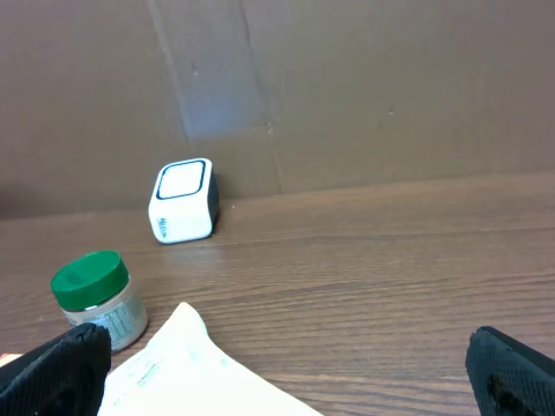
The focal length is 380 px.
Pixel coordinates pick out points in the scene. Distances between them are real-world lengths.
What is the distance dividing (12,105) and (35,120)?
50mm

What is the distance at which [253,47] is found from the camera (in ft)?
1.86

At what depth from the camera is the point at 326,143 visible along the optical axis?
614 millimetres

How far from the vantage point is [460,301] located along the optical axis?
0.35 metres

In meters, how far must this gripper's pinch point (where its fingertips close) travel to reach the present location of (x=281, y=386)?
0.24

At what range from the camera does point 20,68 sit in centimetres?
67.5

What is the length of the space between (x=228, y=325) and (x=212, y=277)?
95 mm

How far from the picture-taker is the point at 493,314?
0.33 meters

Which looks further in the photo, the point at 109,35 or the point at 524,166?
the point at 109,35

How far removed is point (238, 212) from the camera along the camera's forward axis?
0.63 meters

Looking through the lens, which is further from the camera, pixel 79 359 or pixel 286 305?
pixel 286 305

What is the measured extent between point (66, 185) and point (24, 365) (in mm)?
806

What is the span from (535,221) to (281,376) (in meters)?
0.35

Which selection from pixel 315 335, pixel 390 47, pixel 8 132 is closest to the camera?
pixel 315 335

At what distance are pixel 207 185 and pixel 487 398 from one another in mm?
514

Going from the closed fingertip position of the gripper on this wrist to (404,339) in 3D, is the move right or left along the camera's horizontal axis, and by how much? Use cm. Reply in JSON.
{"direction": "right", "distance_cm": 10.7}

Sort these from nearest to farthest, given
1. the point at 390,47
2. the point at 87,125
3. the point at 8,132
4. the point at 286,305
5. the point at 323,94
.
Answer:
the point at 286,305, the point at 390,47, the point at 323,94, the point at 87,125, the point at 8,132

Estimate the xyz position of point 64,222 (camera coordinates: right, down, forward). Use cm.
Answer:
(-41.8, 2.8, 74.7)

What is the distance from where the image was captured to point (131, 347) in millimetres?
383

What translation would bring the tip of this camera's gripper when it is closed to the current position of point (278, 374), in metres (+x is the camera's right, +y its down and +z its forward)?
(-0.002, 0.106, 0.221)

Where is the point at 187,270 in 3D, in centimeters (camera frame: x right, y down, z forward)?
(-11.6, 8.2, 49.3)

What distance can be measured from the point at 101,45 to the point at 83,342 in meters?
0.66

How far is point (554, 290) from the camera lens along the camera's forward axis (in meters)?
0.34

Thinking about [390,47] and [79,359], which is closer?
[79,359]

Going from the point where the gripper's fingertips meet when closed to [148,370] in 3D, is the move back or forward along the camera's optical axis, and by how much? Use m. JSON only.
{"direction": "forward", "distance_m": 0.212}

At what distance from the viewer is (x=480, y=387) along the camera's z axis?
0.09 meters

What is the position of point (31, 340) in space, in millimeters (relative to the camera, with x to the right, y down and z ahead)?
(-275, 148, 427)
